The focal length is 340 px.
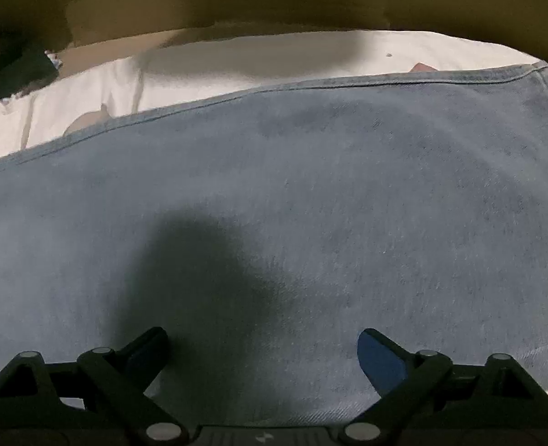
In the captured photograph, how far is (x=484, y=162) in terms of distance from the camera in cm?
15.6

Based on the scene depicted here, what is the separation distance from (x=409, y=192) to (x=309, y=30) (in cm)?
16.4

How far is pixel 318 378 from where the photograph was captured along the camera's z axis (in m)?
0.134

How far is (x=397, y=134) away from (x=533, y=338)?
12.7 centimetres

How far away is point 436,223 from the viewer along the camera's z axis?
15.1 cm

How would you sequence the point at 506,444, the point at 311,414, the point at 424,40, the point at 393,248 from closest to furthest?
the point at 506,444
the point at 311,414
the point at 393,248
the point at 424,40

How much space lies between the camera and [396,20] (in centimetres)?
23.1

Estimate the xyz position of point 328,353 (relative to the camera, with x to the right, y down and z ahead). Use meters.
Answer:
(0.024, 0.056, 0.138)

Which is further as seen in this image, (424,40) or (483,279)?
(424,40)

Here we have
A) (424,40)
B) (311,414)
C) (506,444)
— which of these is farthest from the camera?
(424,40)

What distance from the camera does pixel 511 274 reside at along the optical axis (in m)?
0.125

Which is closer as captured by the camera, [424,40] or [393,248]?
[393,248]

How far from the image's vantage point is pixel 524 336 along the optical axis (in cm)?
11.0

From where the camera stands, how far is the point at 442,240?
0.480 feet

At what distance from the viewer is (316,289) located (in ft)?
0.501

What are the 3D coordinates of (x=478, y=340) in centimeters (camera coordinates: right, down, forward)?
(8.7, 4.7, 11.8)

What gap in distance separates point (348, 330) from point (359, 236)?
0.046m

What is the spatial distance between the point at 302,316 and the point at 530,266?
0.111 m

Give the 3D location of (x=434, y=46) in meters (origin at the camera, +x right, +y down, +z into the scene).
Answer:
(0.121, -0.138, 0.216)

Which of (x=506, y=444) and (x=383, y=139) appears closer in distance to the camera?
(x=506, y=444)

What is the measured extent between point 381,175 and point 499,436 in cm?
14.3

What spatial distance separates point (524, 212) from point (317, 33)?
0.200m

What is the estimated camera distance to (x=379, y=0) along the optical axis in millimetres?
217
